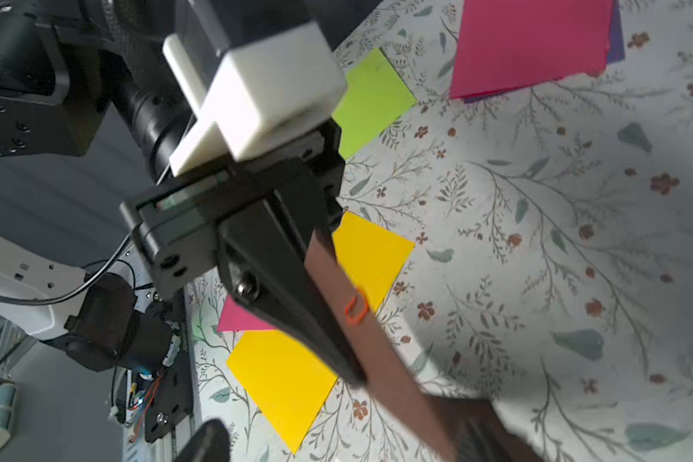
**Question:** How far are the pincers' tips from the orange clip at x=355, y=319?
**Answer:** Around 0.066 m, I'd say.

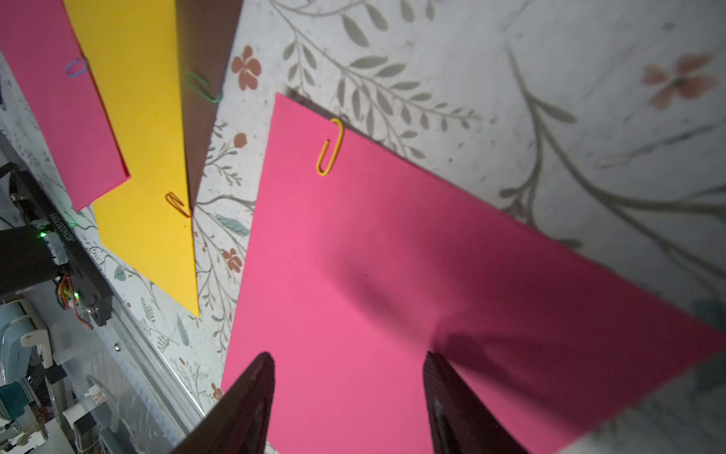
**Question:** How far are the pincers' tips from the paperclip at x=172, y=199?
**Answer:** Around 0.147 m, I'd say.

